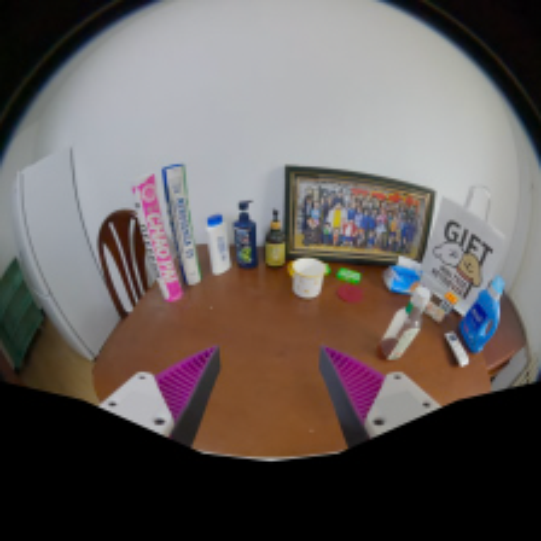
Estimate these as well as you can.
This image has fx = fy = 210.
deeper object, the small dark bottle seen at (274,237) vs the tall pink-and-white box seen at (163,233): small dark bottle
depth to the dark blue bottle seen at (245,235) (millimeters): 672
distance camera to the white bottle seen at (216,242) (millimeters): 660
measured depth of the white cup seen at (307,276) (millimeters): 570
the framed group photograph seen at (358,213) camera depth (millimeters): 700
